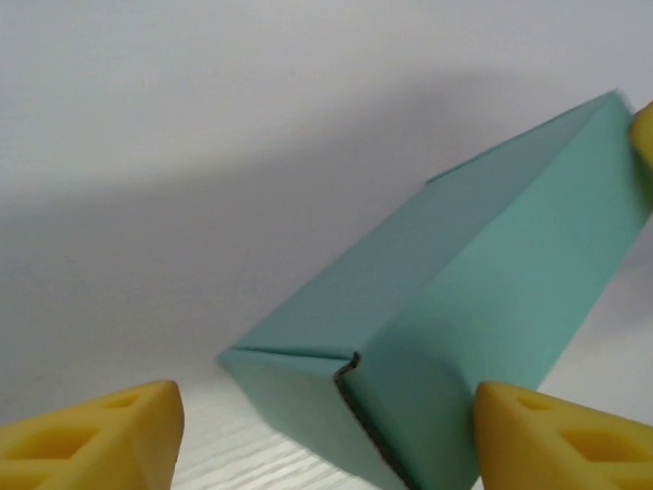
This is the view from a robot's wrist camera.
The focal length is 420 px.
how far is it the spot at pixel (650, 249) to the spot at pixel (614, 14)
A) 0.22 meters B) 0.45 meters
A)
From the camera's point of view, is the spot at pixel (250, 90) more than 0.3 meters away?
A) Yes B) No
B)
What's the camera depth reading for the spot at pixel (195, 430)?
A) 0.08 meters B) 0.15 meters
B)
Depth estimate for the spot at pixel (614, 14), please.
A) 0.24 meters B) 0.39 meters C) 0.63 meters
B)
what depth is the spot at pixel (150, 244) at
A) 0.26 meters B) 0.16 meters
B)
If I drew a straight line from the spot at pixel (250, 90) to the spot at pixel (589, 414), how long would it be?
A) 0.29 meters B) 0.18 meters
B)
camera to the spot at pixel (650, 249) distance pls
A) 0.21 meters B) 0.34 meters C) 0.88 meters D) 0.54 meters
B)
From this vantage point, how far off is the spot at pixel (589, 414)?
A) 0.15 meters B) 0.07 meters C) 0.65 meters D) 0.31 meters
B)
